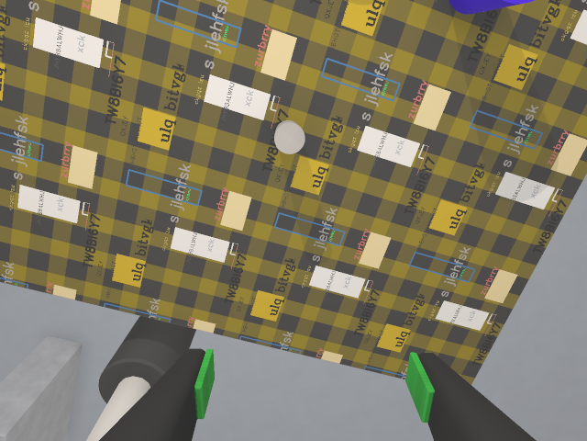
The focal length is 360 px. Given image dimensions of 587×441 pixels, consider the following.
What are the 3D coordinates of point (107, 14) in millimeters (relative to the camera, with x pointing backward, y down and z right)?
(-346, -196, -177)

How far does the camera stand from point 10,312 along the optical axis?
1.170 metres

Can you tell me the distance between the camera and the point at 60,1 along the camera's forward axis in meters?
0.342

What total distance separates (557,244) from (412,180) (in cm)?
105.1

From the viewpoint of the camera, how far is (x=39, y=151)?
381mm

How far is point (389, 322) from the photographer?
45.8 cm

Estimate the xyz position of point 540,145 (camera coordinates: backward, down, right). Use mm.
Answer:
(-398, -82, 271)

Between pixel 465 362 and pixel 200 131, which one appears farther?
pixel 465 362

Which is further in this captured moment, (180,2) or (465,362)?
(465,362)

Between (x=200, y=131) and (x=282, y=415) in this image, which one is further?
(x=282, y=415)

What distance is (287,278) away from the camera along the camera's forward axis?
0.436 metres

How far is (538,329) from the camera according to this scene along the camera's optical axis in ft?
4.135

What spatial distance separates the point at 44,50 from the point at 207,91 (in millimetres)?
159

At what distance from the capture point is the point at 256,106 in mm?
376

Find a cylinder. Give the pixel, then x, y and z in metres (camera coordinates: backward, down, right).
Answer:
(289,137), at (-0.329, -0.075, -0.004)

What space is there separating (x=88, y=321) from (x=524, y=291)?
144.4cm

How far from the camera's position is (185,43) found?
1.168 ft

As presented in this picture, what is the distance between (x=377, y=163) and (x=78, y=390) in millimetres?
1376
